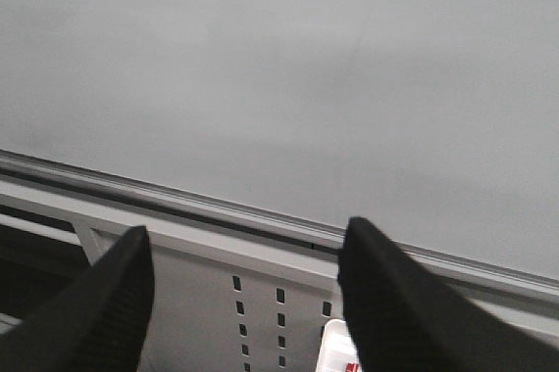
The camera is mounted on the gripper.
the whiteboard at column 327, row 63 L/R of the fingertips = right
the whiteboard axial distance ahead of gripper (cm) = 14.0
the whiteboard vert. offset from the gripper axis, wrist cam (cm; count down as positive) = -1.6
